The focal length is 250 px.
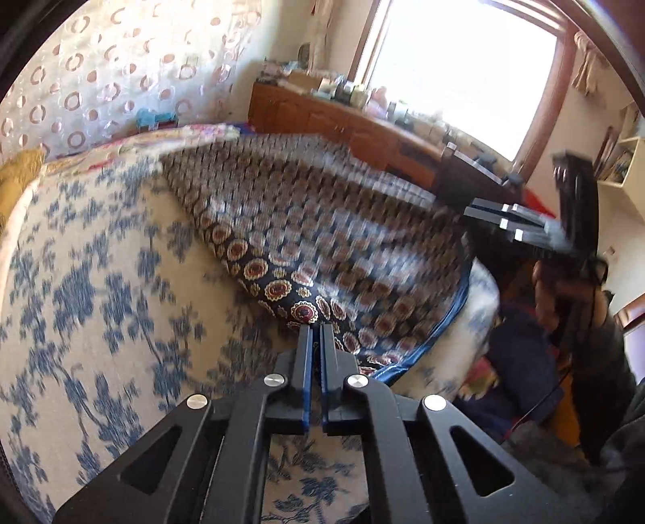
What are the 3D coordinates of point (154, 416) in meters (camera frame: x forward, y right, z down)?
(0.105, -0.094, 0.084)

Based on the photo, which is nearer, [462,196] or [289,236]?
[289,236]

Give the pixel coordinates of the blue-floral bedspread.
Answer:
[100, 282]

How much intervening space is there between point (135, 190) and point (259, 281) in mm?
216

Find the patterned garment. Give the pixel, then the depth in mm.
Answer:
(306, 249), 210 mm

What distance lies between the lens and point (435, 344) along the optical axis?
196 mm

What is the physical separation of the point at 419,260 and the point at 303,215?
0.122 m

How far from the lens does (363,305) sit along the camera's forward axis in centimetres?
17.9

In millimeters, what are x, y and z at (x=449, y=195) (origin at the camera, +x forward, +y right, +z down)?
(754, 469, -269)

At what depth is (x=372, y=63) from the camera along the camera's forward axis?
1347 mm

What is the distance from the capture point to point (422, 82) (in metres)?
1.211

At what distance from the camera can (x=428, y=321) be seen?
0.176 meters

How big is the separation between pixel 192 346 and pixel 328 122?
1.595m

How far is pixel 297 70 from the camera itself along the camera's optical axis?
140.4 cm

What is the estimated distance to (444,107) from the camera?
121.9 cm

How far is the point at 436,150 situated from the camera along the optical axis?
1104mm

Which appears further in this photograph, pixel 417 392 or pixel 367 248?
pixel 367 248

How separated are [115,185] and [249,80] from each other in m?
2.039

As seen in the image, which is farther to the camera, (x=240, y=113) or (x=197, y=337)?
(x=240, y=113)
